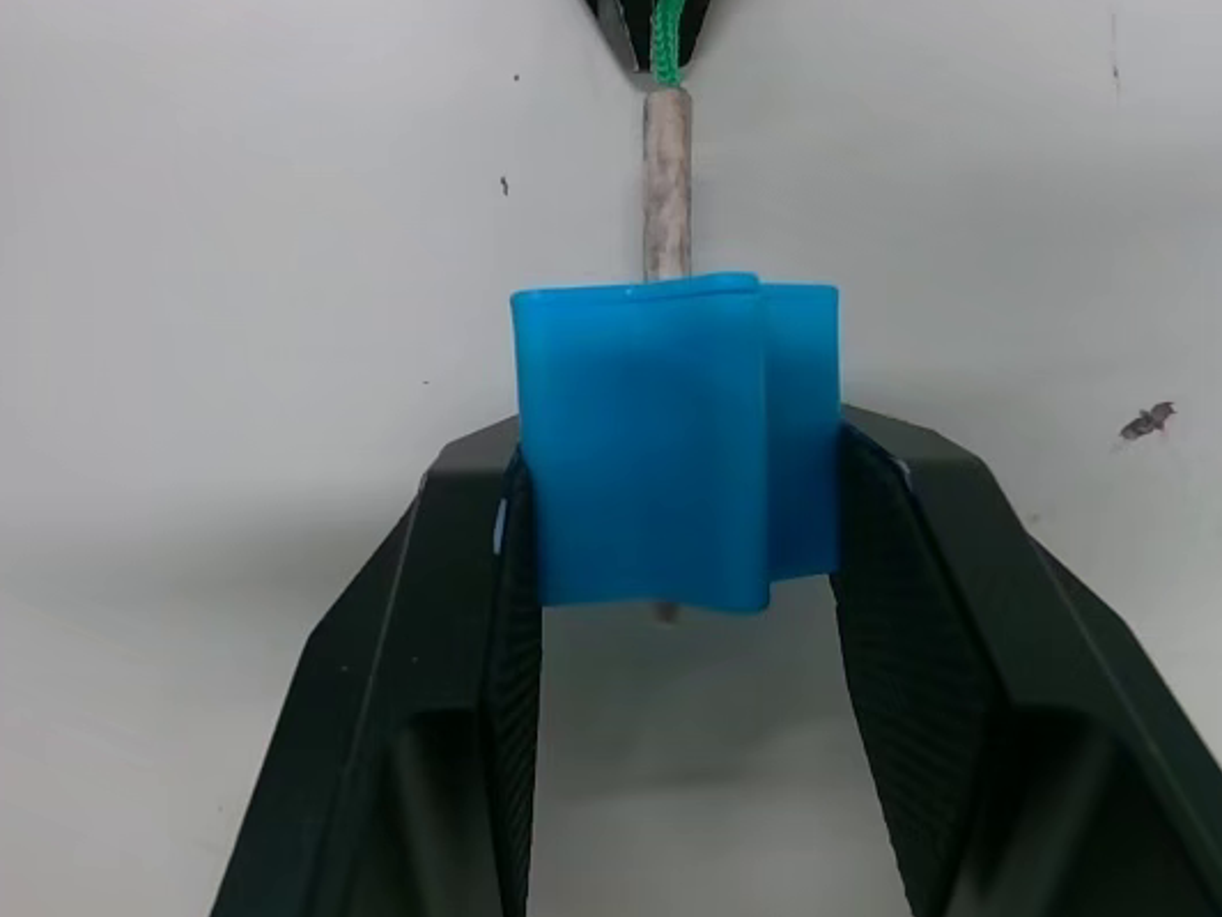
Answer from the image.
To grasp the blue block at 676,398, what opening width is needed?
3.0 centimeters
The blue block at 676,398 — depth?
8.1 centimeters
